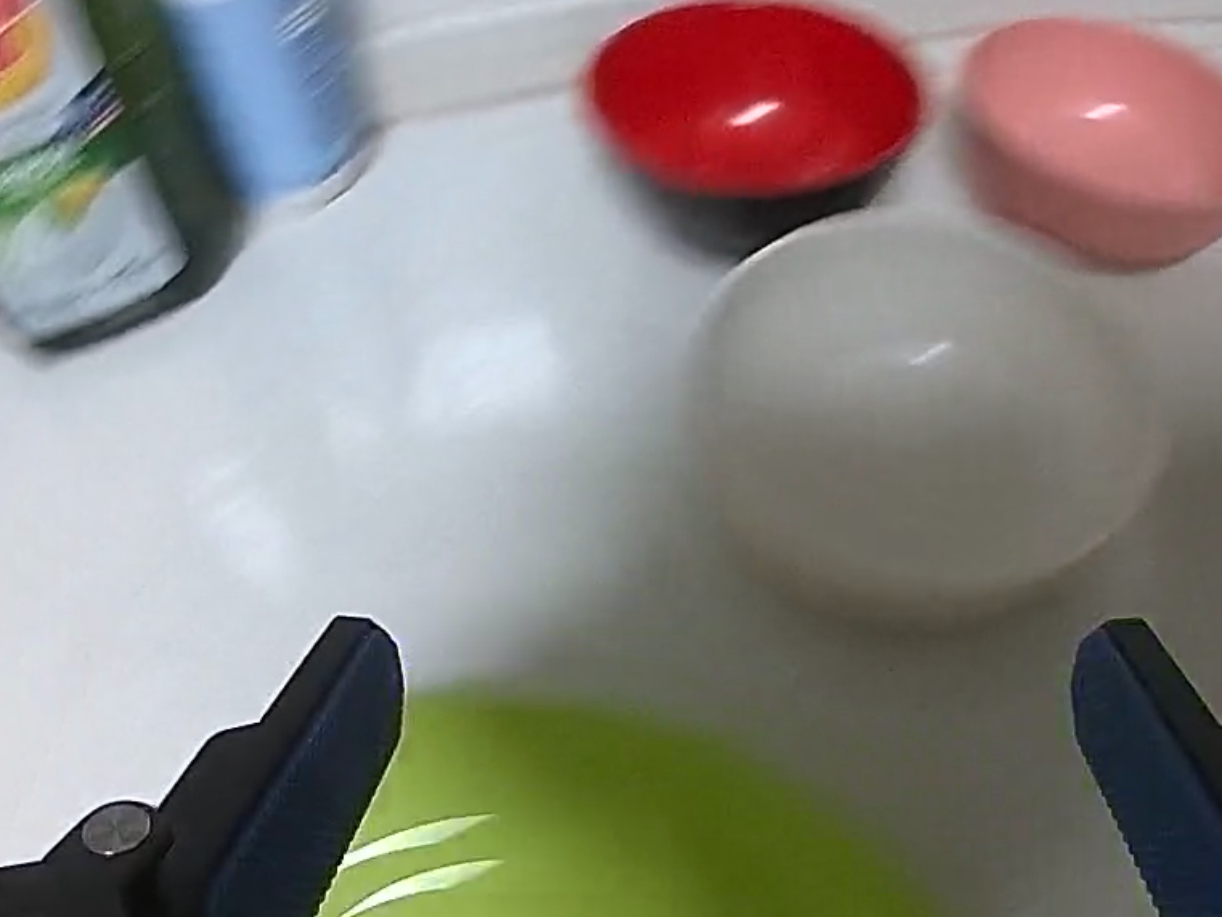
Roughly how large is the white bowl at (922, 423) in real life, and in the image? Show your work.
Real size: about 12.0 cm
Edges: (790, 234), (1034, 593)
Size in pixels = sqrt((1034 - 790)^2 + (593 - 234)^2) = 434 px
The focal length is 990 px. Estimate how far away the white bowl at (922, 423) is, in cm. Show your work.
Distance = focal length * real size / size in pixels = 990 * 12.0 / 434 = 27.4 cm
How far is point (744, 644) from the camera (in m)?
0.251
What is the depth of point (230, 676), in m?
0.239
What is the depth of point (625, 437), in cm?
29.6
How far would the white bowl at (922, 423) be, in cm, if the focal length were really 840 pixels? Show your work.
Distance = focal length * real size / size in pixels = 840 * 12.0 / 434 = 23.2 cm
